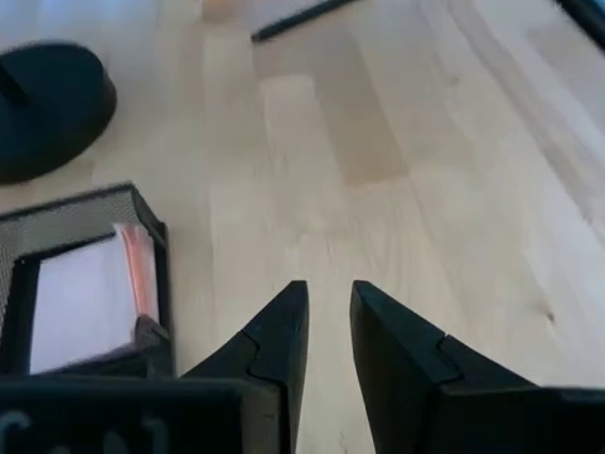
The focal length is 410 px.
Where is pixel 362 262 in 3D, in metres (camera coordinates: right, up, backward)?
(0.036, -0.022, -0.251)

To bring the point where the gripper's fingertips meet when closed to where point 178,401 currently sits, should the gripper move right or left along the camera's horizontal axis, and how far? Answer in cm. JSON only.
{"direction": "left", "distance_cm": 1.6}

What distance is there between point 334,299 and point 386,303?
0.150m

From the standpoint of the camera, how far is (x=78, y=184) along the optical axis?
30.1cm

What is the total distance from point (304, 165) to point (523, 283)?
0.158 meters

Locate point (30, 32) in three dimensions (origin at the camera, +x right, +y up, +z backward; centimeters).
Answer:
(-29.0, 20.8, -42.2)

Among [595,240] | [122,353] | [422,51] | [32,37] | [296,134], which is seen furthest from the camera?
[32,37]

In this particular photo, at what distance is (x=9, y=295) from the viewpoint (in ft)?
0.805

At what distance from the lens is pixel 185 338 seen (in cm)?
23.1

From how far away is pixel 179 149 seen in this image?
314mm

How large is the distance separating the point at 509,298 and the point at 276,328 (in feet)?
0.657

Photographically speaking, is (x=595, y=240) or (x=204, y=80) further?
(x=204, y=80)

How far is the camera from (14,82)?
315 mm

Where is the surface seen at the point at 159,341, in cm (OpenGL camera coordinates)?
(-7.7, -6.1, -21.5)

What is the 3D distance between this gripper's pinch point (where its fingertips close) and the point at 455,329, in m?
0.144

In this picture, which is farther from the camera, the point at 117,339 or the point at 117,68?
the point at 117,68

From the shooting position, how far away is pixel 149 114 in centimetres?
33.9

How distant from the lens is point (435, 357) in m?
0.067

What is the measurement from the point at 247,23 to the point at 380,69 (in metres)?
0.147

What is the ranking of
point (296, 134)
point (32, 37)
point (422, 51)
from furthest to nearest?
point (32, 37), point (422, 51), point (296, 134)

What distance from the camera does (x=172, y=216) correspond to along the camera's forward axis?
0.280m

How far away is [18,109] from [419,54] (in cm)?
33.4

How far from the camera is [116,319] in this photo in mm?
234

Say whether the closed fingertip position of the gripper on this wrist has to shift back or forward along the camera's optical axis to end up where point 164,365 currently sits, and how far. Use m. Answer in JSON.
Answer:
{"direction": "forward", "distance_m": 0.104}

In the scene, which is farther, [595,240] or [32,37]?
[32,37]

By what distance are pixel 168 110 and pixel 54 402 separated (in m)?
0.338

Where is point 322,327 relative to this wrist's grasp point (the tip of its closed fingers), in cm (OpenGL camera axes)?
(0.5, -3.6, -12.1)
